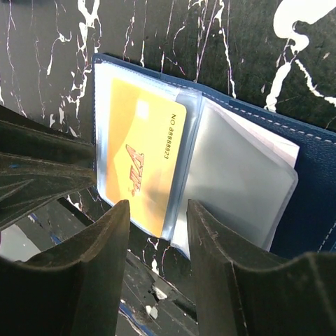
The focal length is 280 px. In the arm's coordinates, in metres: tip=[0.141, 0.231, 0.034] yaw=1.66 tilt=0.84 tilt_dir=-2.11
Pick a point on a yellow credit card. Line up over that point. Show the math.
Yellow credit card: at (143, 157)
Where the gripper would land: (169, 200)
Offset right in the image ≈ -0.019 m
Offset up in the image ≈ 0.021 m
Image right, in the arm's axes = (cos(yaw), sin(yaw)) = (cos(1.66), sin(1.66)) = (-0.089, 0.996)
Image up, in the arm's axes = (-sin(yaw), cos(yaw)) = (-0.996, -0.089)
Move = offset right · image right + offset up · image up = -0.019 · (-0.089, 0.996) + 0.021 · (-0.996, -0.089) = (-0.019, -0.021) m
Target = tip + move = (0.141, 0.231) + (-0.019, -0.021) = (0.122, 0.210) m
Distance to move = √((-0.019)² + (-0.021)²) = 0.028 m
Lined up before moving (within 0.02 m)? 0.028 ≥ 0.02, so no
